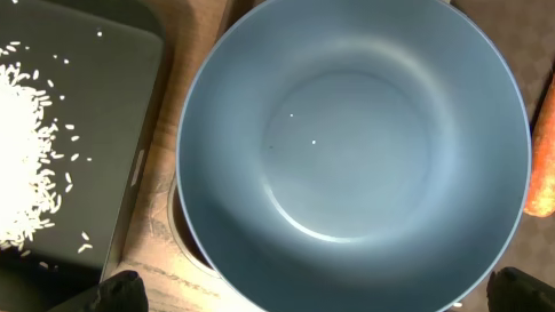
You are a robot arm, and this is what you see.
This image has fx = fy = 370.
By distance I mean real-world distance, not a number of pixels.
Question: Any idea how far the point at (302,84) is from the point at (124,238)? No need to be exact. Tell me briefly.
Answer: Around 15 centimetres, point to point.

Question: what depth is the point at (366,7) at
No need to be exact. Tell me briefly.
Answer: Depth: 22 centimetres.

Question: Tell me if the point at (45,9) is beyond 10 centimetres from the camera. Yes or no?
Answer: Yes

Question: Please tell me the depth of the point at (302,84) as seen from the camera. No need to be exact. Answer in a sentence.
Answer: The depth is 25 centimetres.

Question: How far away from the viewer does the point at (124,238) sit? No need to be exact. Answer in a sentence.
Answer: The point at (124,238) sits about 25 centimetres away.

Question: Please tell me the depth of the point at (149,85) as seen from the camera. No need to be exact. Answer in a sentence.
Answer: It's 25 centimetres away.

